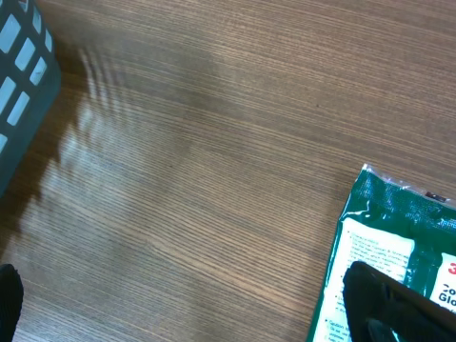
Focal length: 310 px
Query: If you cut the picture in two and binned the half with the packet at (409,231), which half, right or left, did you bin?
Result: right
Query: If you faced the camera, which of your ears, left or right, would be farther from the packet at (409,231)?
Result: right
